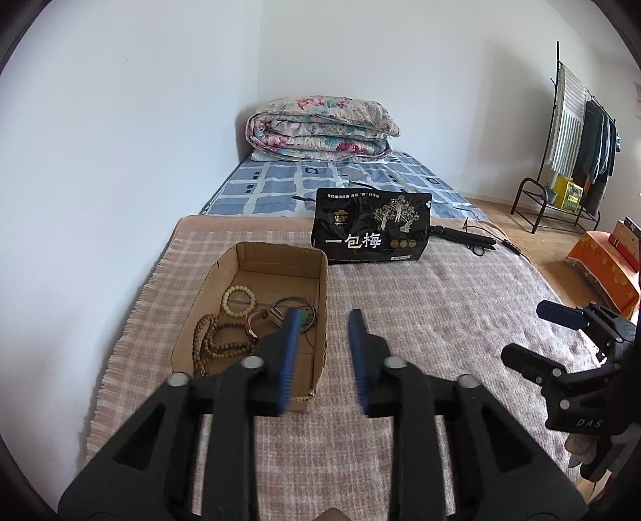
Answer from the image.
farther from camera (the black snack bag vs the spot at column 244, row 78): spot at column 244, row 78
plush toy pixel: plush toy not visible
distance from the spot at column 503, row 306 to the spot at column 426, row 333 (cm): 21
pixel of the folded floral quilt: column 321, row 130
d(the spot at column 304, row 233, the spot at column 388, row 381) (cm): 51
